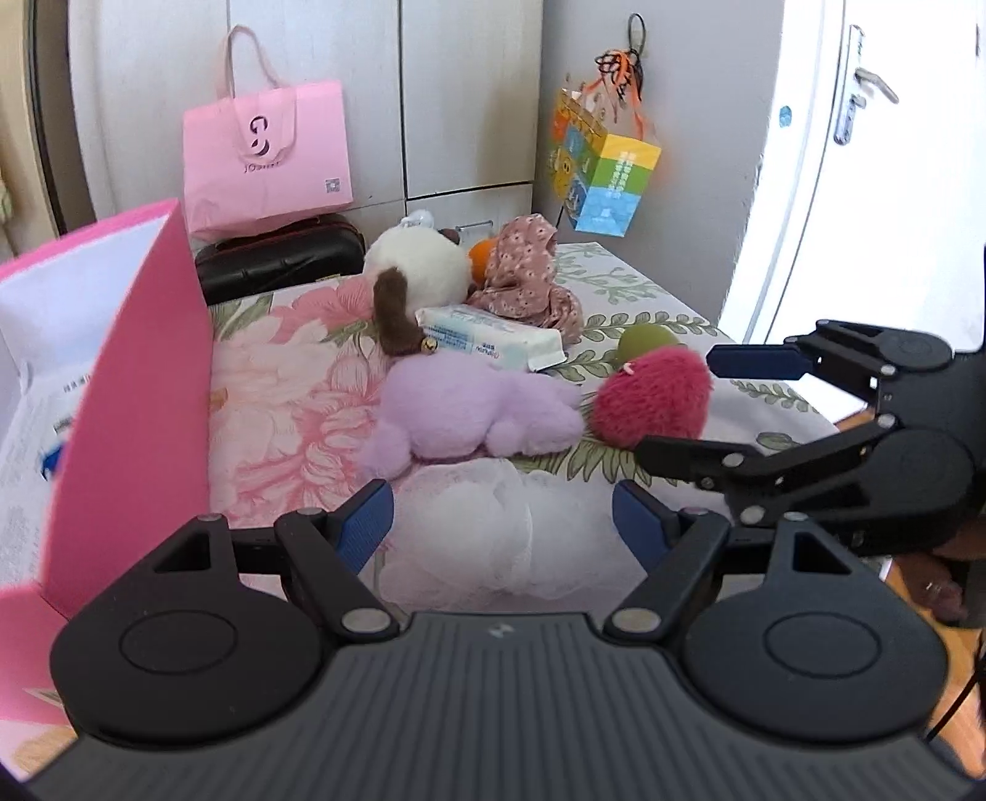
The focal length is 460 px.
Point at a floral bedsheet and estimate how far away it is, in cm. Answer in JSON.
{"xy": [295, 394], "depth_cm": 26.1}
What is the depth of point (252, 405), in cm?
25.0
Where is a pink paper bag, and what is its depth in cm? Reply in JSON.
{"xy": [270, 161], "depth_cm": 68.3}
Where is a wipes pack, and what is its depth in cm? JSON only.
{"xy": [493, 339], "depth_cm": 25.3}
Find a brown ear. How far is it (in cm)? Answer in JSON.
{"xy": [391, 306], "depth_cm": 25.7}
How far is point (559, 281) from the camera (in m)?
0.387
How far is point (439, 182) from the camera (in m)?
1.001
